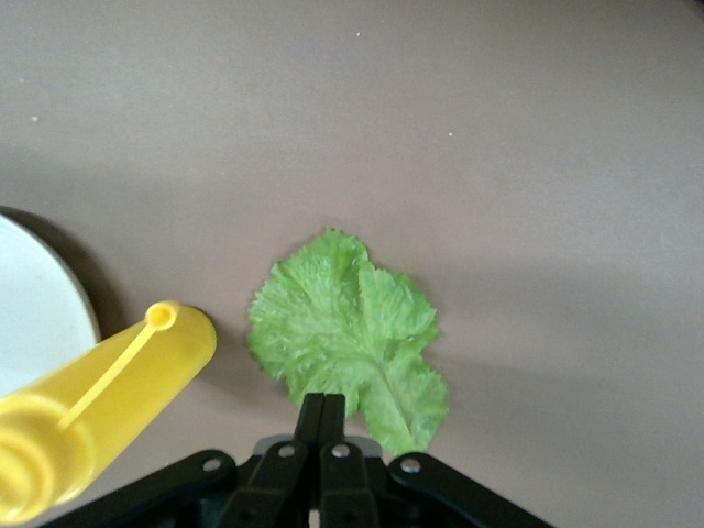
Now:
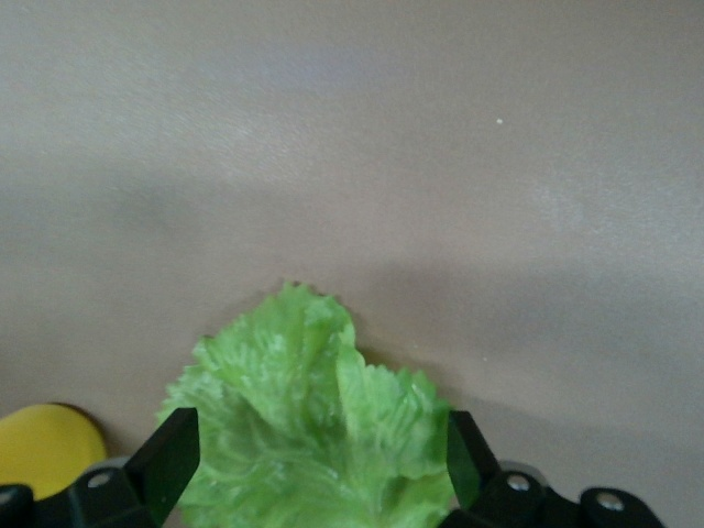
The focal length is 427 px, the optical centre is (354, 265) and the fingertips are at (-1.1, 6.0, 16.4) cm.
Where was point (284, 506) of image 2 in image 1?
[326, 361]
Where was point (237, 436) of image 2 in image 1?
[299, 319]
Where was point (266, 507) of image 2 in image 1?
[315, 362]
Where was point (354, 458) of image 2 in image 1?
[368, 326]
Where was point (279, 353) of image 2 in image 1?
[326, 267]
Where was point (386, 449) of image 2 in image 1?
[386, 319]
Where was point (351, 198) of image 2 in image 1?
[364, 179]
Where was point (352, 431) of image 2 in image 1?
[367, 309]
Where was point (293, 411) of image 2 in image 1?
[333, 301]
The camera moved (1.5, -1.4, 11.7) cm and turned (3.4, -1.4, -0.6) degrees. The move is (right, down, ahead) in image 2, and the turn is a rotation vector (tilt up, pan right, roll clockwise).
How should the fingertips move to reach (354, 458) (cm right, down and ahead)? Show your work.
In image 1: (368, 326)
Lens distortion: small
Corrected for the turn = (368, 326) rotated by (-3.4, 1.4, 0.6) degrees = (378, 352)
Parallax in y = 352 - 458 = -106 px
Pixels from centre = 352 - 265 = 87 px
Depth = (focal length × move down - pixels from centre × move ahead) / parallax = (427 × (-1.4) - 87 × 11.7) / (-106) = (-597.8 - 1017.9) / (-106) = -1615.7 / (-106) = 15.2 cm
Right of the camera = (x - centre x) × depth / focal length = (354 - 354) × 15.2 / 427 = 0.0 cm
Down from the camera = (y - centre y) × depth / focal length = (458 - 265) × 15.2 / 427 = 6.9 cm
Offset = (right, down, depth) - fingertips = (0.0, 6.9, 15.2) - (-1.1, 6.0, 16.4) = (1.1, 0.9, -1.2) cm
Would closing now pinch that exact spot? yes
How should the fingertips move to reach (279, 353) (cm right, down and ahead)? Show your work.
In image 1: (326, 267)
Lens distortion: small
Corrected for the turn = (326, 267) rotated by (-3.4, 1.4, 0.6) degrees = (336, 292)
Parallax in y = 292 - 353 = -61 px
Pixels from centre = 292 - 265 = 27 px
Depth = (focal length × move down - pixels from centre × move ahead) / parallax = (427 × (-1.4) - 27 × 11.7) / (-61) = (-597.8 - 315.9) / (-61) = -913.7 / (-61) = 15.0 cm
Right of the camera = (x - centre x) × depth / focal length = (279 - 354) × 15.0 / 427 = -2.6 cm
Down from the camera = (y - centre y) × depth / focal length = (353 - 265) × 15.0 / 427 = 3.1 cm
Offset = (right, down, depth) - fingertips = (-2.6, 3.1, 15.0) - (-1.1, 6.0, 16.4) = (-1.5, -2.9, -1.4) cm
Would closing now pinch that exact spot? no
